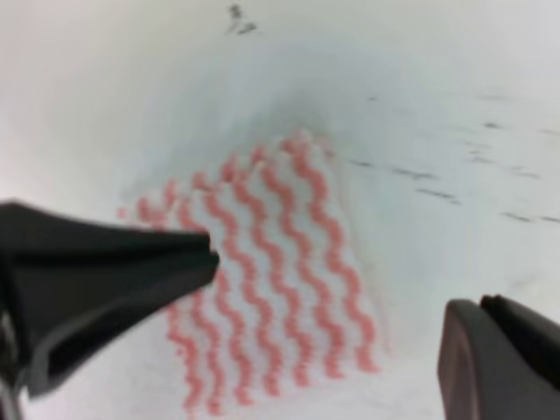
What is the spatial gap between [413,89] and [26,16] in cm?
19.7

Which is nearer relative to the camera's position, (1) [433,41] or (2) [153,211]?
(1) [433,41]

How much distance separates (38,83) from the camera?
0.899 ft

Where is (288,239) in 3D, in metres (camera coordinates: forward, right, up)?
(0.244, 0.008, -0.006)

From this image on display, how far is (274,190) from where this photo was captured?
0.244m

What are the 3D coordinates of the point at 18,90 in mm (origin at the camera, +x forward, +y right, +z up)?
(277, -130, 70)

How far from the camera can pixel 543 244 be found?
0.716 feet

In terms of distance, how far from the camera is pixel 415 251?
231 millimetres

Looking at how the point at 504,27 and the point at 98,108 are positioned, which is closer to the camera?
the point at 504,27

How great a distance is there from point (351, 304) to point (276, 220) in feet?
0.166

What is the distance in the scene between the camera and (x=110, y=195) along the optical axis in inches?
10.52

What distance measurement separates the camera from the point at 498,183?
0.221 meters

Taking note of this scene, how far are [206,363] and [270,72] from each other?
14.1 cm

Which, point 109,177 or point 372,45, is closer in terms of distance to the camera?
point 372,45

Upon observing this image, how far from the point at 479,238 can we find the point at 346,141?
2.75 inches

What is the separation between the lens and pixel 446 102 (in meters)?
0.224

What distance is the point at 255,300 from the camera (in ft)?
0.820

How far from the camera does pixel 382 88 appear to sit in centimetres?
23.0

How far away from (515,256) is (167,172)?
0.160 meters

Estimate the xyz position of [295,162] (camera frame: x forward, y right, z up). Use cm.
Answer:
(24.1, 1.1, 2.9)

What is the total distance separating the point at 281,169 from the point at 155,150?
64 millimetres
